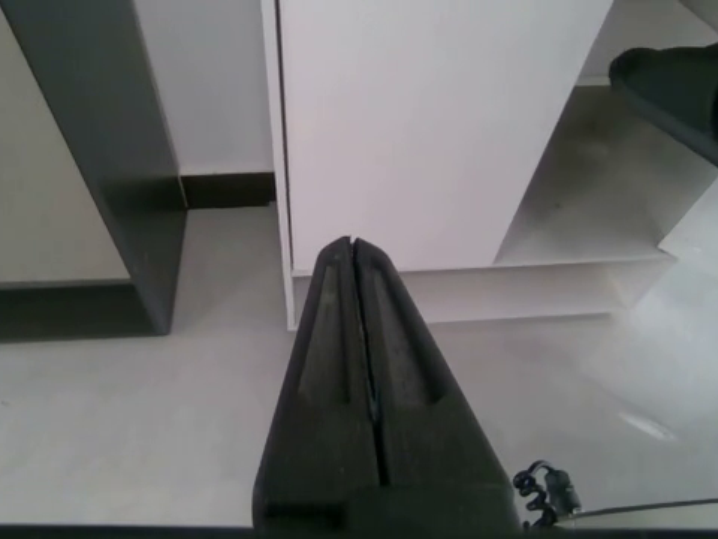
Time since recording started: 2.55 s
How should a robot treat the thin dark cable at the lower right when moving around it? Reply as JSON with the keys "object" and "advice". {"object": "thin dark cable", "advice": "Move around it carefully and avoid snagging, pulling or running over it."}
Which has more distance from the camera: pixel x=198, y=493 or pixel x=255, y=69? Probably pixel x=255, y=69.
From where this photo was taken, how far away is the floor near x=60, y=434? It's roughly 55.6 cm from the lens.
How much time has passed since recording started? 2.55 seconds
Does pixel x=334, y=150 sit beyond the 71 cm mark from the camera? no
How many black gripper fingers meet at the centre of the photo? There are two black gripper fingers.
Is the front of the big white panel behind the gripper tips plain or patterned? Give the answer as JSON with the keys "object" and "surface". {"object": "white panel", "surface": "plain"}
